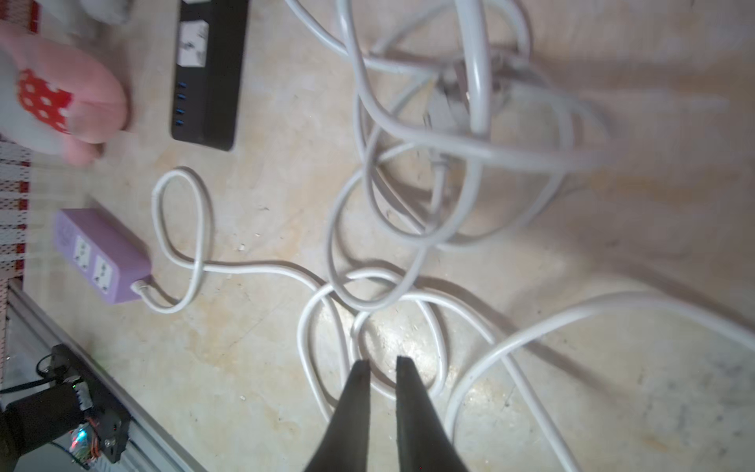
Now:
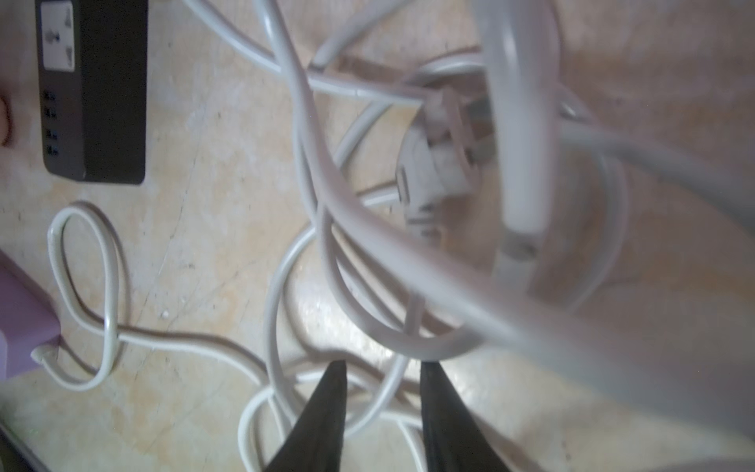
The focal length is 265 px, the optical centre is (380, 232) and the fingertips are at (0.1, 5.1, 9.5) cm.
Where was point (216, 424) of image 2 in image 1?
[276, 333]
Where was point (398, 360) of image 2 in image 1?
[418, 254]
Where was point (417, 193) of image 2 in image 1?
[438, 128]
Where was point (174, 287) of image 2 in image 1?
[250, 226]
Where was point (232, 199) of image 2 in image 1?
[301, 155]
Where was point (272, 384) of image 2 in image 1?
[326, 286]
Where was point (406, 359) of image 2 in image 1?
[425, 251]
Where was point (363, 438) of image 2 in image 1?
[391, 323]
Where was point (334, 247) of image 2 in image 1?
[377, 177]
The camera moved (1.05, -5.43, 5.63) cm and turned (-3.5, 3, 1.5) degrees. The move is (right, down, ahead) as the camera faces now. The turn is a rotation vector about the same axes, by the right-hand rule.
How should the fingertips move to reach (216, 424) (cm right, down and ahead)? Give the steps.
Match in image 1: (276, 333)
Lens distortion: small
Corrected for the turn = (276, 333) rotated by (3.5, -3, -1.5) degrees = (265, 320)
Parallax in y = 320 - 424 = -104 px
Pixels from centre = 320 - 232 = 88 px
Depth = (focal length * move down - pixels from centre * move ahead) / parallax = (265 * (-5.43) - 88 * 5.63) / (-104) = (-1438.95 - 495.44) / (-104) = -1934.39 / (-104) = 18.6 cm
Right of the camera: about -11.5 cm
Down from the camera: about 12.6 cm
From the fingertips = (right, down, depth) - fingertips = (-11.5, 12.6, 18.6) - (0.1, 5.1, 9.5) = (-11.6, 7.5, 9.1) cm
If I closed now, would that point be between the fingertips? no
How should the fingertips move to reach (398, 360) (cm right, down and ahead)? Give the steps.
Match in image 1: (418, 254)
Lens distortion: small
Corrected for the turn = (418, 254) rotated by (3.5, -3, -1.5) degrees = (404, 237)
Parallax in y = 237 - 360 = -123 px
Pixels from centre = 237 - 232 = 5 px
Depth = (focal length * move down - pixels from centre * move ahead) / parallax = (265 * (-5.43) - 5 * 5.63) / (-123) = (-1438.95 - 28.15) / (-123) = -1467.1 / (-123) = 11.9 cm
Right of the camera: about 0.8 cm
Down from the camera: about 5.4 cm
From the fingertips = (right, down, depth) - fingertips = (0.8, 5.4, 11.9) - (0.1, 5.1, 9.5) = (0.7, 0.3, 2.4) cm
If I closed now, would that point be between the fingertips? no
